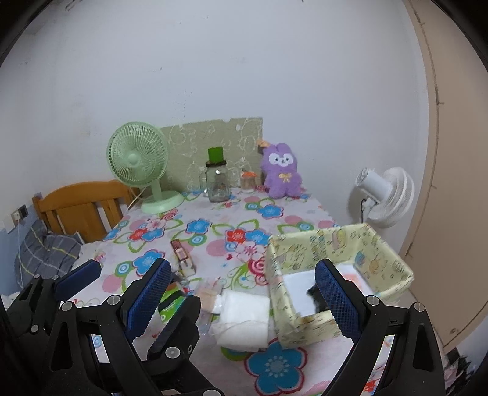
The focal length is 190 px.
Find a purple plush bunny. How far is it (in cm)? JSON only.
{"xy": [278, 164], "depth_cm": 63.7}
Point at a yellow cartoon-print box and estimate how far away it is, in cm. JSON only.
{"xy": [356, 244], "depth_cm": 30.3}
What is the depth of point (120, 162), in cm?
47.5
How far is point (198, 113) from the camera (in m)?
0.64
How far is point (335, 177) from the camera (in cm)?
77.8
